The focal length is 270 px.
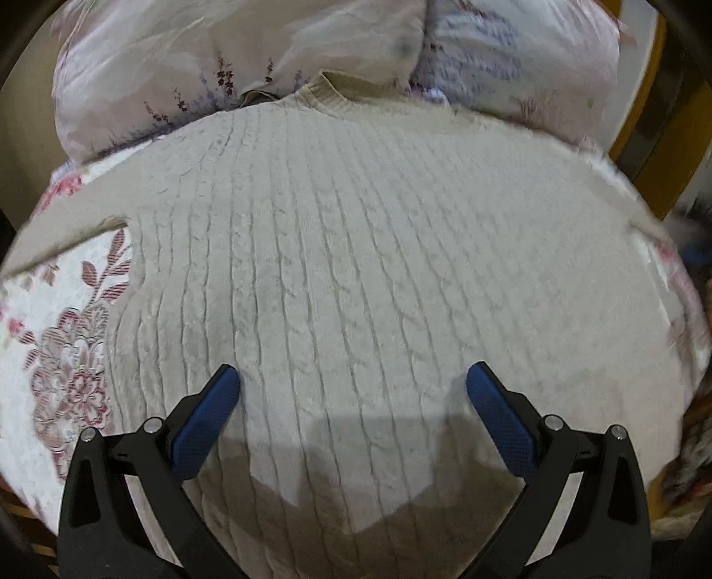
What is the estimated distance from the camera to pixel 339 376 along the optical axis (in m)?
0.125

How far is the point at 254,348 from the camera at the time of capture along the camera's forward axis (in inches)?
5.00

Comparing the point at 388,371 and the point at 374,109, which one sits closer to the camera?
the point at 388,371

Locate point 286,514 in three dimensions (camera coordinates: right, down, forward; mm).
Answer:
(-29, 97, 88)

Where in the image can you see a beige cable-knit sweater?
(356, 267)

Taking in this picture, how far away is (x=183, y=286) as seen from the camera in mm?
135

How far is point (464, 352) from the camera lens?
0.136 m

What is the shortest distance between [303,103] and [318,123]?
0.044 m

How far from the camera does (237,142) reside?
0.204 m

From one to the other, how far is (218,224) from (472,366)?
17.0 cm

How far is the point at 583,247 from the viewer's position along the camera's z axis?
0.638 ft

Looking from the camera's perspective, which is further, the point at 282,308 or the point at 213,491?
the point at 282,308

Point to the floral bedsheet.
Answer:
(58,348)

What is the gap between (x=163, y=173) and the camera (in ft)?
0.598

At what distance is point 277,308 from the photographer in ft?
0.455

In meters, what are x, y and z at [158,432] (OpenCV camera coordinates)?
(-0.060, 0.043, 0.060)

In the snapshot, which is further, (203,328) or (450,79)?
(450,79)

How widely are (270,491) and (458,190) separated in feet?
0.790

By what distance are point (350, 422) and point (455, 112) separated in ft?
1.214
